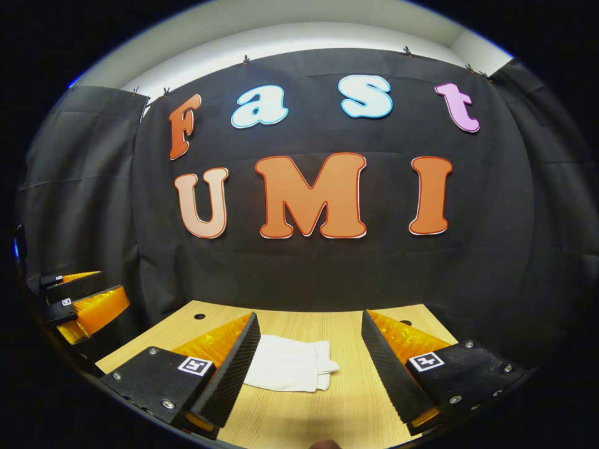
What's the z-distance of the trousers at pixel <288, 373> from the camera in inches? Leave out the unit. 15
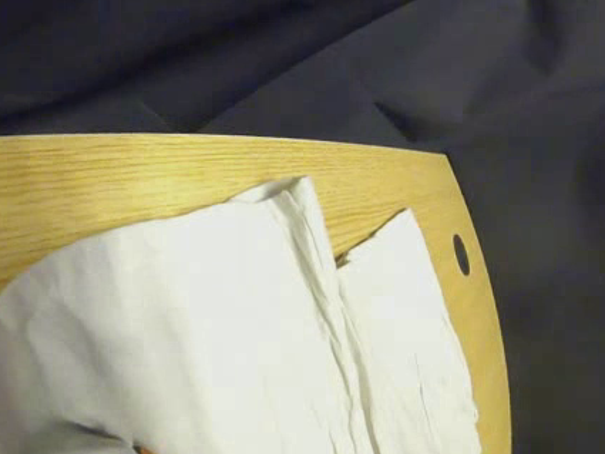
What's the z-distance of pixel <360, 184> from the camera in inches? Leave out the unit. 14
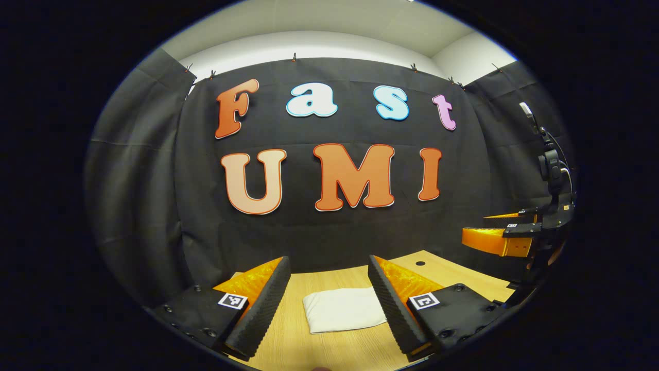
What's the z-distance of the trousers at pixel <344, 309> from the camera in inches? Leave out the unit. 17
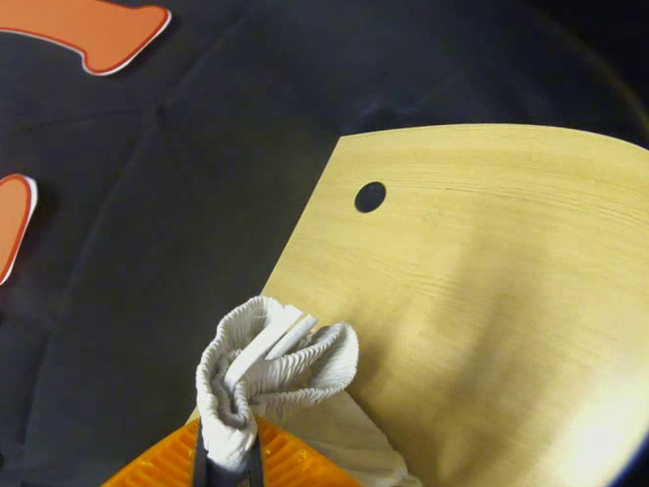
What's the z-distance of pixel <258, 437> from the camera in inches? Leave out the unit. 4
